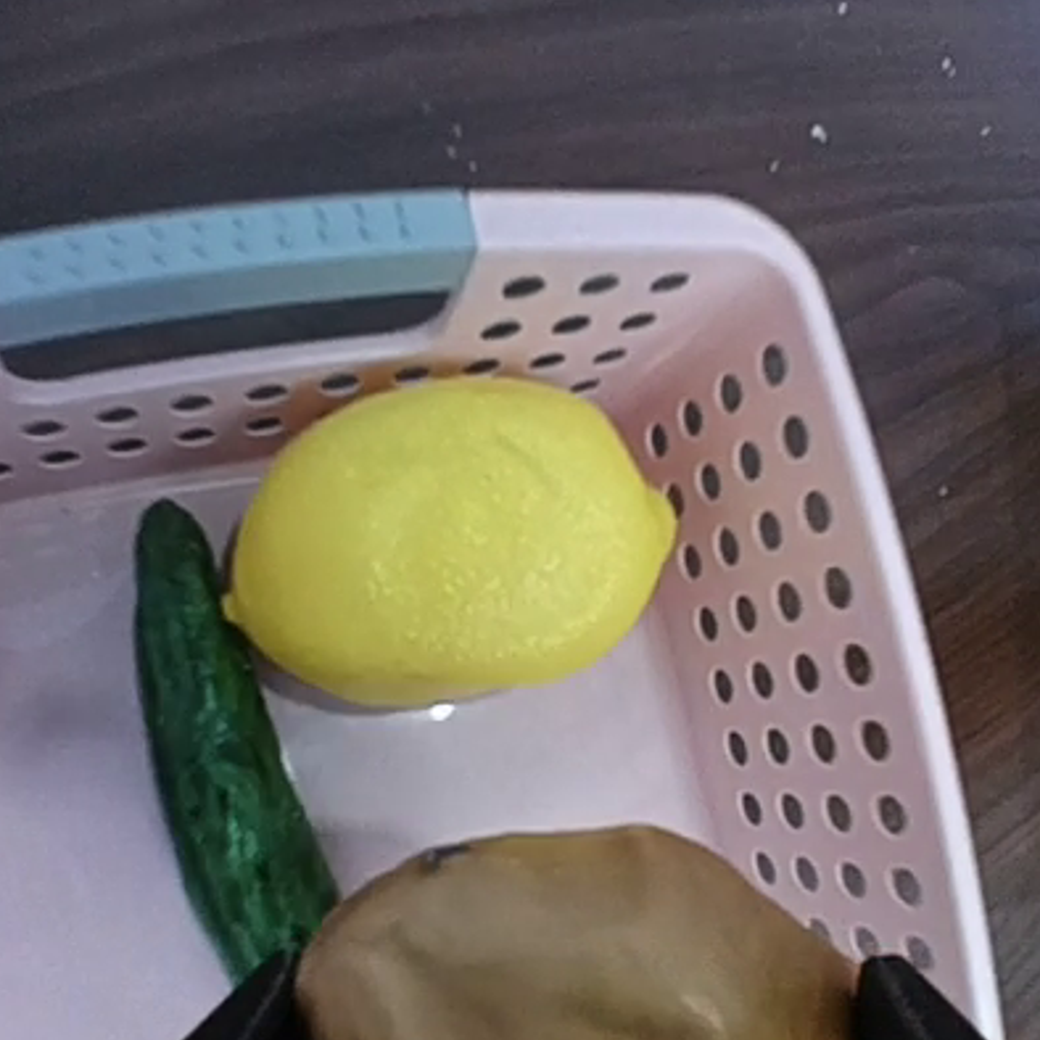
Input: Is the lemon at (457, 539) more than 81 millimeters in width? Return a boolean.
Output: False
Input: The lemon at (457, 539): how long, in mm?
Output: 83 millimeters or so.
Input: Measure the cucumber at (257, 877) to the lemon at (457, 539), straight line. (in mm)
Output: Just about 74 millimeters.
